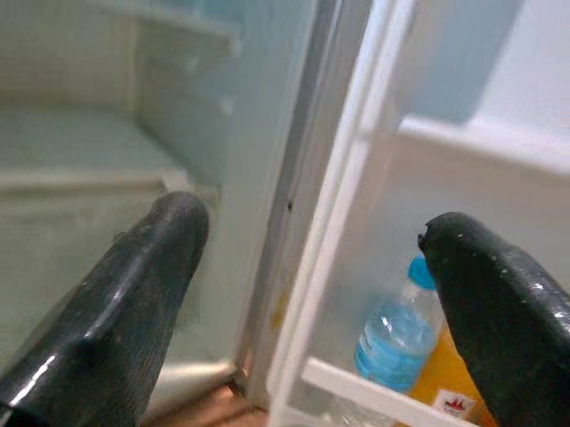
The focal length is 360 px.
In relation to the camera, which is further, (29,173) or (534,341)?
(29,173)

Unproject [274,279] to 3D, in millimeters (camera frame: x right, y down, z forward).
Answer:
(-10, 78, 392)

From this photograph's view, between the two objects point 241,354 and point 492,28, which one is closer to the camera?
point 492,28

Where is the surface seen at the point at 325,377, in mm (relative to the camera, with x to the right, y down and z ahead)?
(35, 145, 304)

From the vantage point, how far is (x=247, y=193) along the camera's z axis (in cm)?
40.2

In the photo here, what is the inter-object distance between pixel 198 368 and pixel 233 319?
0.247 ft

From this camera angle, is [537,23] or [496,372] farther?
[537,23]

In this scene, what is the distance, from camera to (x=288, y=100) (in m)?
0.338

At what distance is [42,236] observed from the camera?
0.332 m

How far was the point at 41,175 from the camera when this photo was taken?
0.304m

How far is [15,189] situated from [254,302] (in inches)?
10.44

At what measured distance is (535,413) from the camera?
6.3 cm

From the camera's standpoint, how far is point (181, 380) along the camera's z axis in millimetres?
433

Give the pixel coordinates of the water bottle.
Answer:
(392, 333)

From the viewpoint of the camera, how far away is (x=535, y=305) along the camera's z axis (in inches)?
2.45

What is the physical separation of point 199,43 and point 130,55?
18.1cm

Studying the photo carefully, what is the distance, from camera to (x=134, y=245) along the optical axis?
69 mm

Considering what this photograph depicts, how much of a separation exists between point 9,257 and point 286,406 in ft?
0.942
